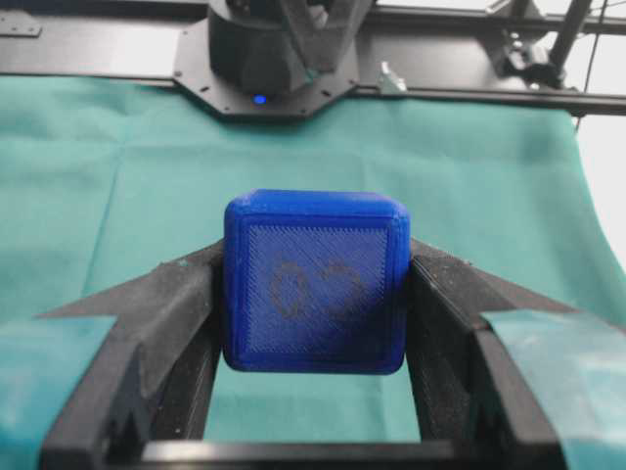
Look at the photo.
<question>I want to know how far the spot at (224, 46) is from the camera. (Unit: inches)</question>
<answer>About 25.2 in.</answer>
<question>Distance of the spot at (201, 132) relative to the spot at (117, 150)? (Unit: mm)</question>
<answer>About 85 mm apart.</answer>
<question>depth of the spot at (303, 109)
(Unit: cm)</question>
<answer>The camera is 64.6 cm from the spot at (303, 109).</answer>
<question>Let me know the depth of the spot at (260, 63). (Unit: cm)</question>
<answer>Close to 63.3 cm.</answer>
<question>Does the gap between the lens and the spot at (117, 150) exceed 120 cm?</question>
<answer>No.</answer>
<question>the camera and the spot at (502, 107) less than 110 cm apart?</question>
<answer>Yes.</answer>
